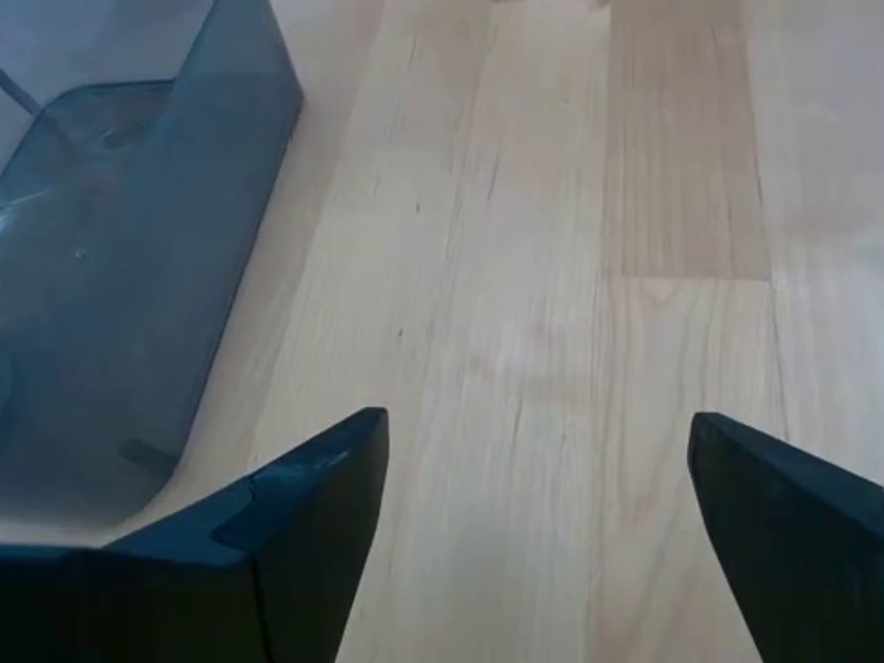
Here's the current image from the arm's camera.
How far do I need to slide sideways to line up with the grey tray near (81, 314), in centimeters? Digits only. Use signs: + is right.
-9.5
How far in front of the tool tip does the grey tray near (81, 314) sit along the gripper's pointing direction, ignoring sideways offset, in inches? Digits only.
1.0
